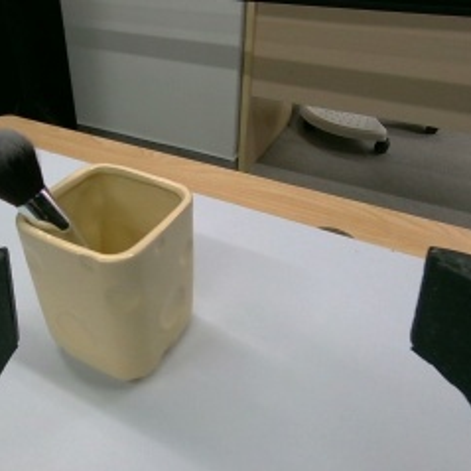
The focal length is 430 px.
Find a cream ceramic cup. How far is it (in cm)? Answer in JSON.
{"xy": [111, 280], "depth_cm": 21.1}
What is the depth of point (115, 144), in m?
0.589
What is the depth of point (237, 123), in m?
1.526
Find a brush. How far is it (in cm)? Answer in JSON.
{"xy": [0, 158], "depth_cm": 20.6}
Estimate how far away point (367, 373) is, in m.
0.274
